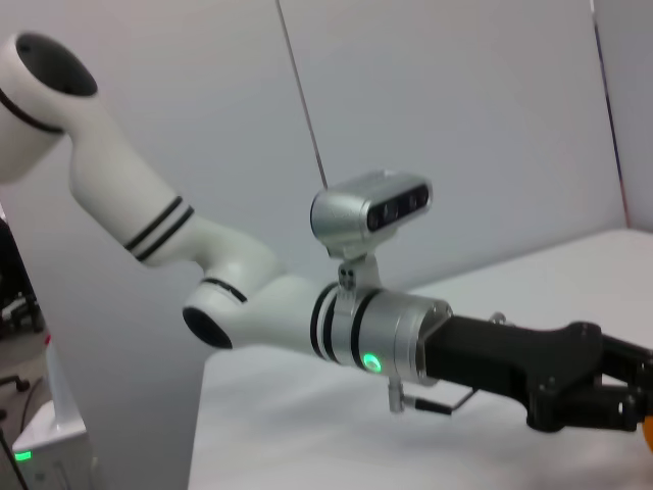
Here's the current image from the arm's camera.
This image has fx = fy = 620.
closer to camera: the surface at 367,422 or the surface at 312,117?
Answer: The surface at 367,422.
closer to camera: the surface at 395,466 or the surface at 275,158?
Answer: The surface at 395,466.
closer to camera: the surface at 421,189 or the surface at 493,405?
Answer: The surface at 421,189.
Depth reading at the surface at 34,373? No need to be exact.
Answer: 3.62 metres.
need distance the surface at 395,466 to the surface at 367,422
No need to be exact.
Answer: 0.09 metres.
